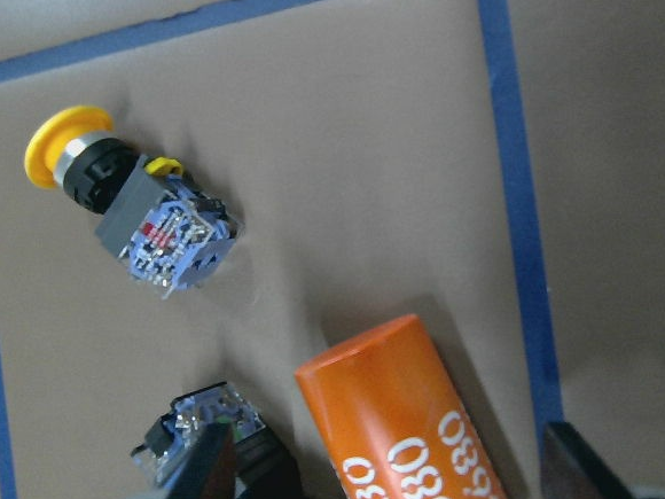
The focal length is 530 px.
**Question:** What depth would a depth sensor at the camera report for the yellow cap at (x=72, y=123)? Reply in plain English.
**Answer:** Around 19.6 cm.

**Question:** left or right of the jaws: the yellow cap at (x=72, y=123)
Reply in plain English.
**Answer:** Looks like left.

**Question:** Per the end effector's camera, does it need to go up or down to point at the yellow cap at (x=72, y=123)? Reply in plain English.
**Answer:** Up, in the camera frame.

